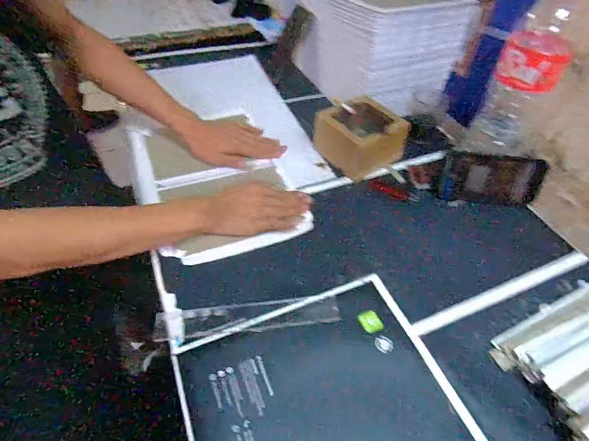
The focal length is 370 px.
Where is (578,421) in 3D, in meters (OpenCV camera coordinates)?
(0.289, 0.204, 0.362)

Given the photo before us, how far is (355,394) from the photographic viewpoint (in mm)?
414

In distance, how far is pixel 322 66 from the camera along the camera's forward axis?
2.712ft

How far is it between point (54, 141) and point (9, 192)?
0.106m

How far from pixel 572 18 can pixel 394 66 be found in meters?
0.275

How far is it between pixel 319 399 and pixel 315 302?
118mm

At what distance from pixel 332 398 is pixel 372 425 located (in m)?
0.050

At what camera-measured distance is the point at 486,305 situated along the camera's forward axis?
49.0 centimetres

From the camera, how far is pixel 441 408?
0.403m

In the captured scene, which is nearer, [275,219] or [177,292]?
[177,292]

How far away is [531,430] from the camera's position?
1.243ft

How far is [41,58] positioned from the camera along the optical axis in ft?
1.768

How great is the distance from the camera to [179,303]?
0.482 meters

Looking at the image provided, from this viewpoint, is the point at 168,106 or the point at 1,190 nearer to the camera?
the point at 1,190

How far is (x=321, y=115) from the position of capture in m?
0.665

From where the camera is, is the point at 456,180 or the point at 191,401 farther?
the point at 456,180

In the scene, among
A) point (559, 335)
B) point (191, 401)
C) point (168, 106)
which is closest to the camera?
point (191, 401)

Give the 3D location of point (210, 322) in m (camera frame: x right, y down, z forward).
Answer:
(-0.105, 0.127, 0.465)

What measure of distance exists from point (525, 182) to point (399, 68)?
0.311 metres

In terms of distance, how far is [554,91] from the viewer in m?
0.574

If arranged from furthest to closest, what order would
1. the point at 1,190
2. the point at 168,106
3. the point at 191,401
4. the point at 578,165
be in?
the point at 168,106
the point at 578,165
the point at 1,190
the point at 191,401

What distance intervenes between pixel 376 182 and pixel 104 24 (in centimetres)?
94.6

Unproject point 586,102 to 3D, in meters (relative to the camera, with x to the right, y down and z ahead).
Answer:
(0.453, -0.183, 0.550)
